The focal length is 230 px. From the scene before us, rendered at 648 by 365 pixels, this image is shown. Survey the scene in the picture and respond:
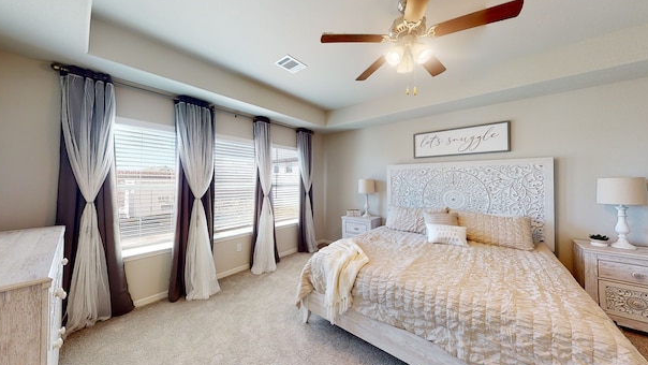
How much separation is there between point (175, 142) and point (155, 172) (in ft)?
1.35

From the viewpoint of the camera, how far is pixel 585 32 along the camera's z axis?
187 cm

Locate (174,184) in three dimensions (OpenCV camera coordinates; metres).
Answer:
(-1.80, 0.01, 2.77)

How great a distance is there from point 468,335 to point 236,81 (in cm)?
317

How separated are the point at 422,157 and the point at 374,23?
2196 millimetres

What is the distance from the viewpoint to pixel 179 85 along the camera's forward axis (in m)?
2.34

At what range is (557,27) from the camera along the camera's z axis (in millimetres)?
1807

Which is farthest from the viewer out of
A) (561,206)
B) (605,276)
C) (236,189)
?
(236,189)

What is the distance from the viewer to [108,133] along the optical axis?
221 centimetres

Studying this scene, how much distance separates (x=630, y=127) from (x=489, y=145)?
1130 millimetres

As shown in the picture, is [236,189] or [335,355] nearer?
[335,355]

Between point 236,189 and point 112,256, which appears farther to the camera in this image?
point 236,189

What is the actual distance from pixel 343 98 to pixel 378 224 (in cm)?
214

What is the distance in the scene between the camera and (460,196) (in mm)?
3069

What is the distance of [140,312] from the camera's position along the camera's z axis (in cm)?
235

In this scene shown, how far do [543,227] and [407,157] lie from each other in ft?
6.04

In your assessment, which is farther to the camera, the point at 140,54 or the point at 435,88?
the point at 435,88

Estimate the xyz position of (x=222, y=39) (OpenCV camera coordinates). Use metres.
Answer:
(-0.91, -1.29, 2.02)

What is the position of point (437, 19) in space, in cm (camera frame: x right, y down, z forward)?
(90, -129, 174)

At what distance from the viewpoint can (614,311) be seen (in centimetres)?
197

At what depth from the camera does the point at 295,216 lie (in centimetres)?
435

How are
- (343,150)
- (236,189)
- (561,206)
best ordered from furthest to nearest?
(343,150) → (236,189) → (561,206)

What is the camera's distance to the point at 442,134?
3.23m
